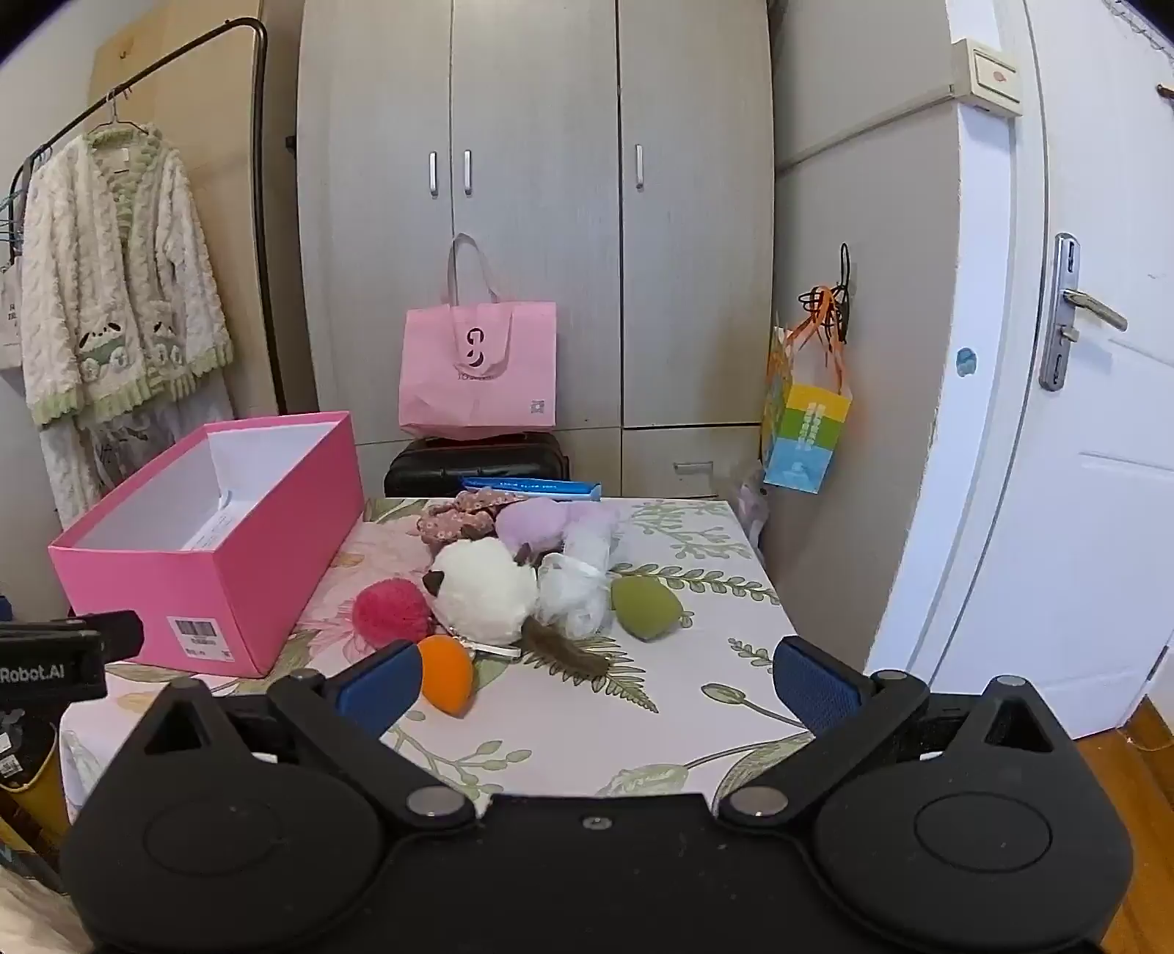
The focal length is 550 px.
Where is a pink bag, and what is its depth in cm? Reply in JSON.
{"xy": [478, 365], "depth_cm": 101.9}
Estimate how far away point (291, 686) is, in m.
0.080
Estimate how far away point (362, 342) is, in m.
1.073
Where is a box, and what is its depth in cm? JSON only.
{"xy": [242, 568], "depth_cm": 31.2}
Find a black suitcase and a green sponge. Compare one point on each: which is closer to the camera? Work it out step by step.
Black suitcase: pixel (430, 468), depth ≈ 101.7 cm
Green sponge: pixel (646, 607), depth ≈ 37.9 cm
Comparison: 37.9 < 101.7
Answer: green sponge
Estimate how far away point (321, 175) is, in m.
0.885
